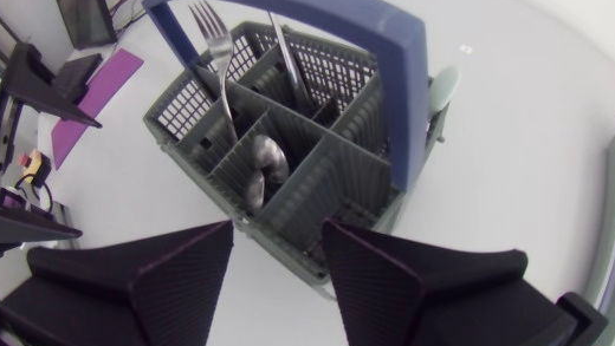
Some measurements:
### Is the point at [467, 10] nearer the camera than the point at [504, 198], or is it the reverse?
The point at [504, 198].

### Is the point at [154, 176] nearer the camera than the point at [432, 123], or is it the reverse?
The point at [432, 123].

### Is the point at [444, 227] nearer the camera than the point at [163, 197], or is it the reverse?
The point at [444, 227].

### i need the depth for the point at [290, 301]
(in cm) No need to be exact.
Approximately 23 cm.

### Quick check: how far is the point at [290, 301] from the point at [444, 227]? (in cm) No need to be exact.
Approximately 16 cm.

